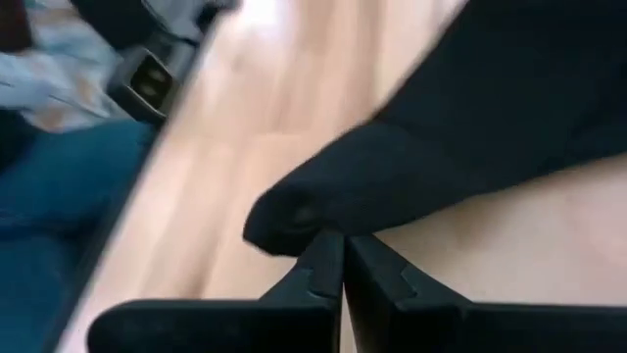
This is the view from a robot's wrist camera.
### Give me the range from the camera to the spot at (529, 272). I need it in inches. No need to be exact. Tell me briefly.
About 6 inches from the camera.

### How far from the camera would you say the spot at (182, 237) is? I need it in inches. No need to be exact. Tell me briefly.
About 8 inches.

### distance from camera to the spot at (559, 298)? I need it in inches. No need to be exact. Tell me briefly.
5 inches.

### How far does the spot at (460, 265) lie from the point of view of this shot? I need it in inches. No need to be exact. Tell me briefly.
It's 6 inches away.

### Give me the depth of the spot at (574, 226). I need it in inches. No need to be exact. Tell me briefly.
It's about 6 inches away.

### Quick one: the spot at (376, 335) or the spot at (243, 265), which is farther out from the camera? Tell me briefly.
Looks like the spot at (243, 265).

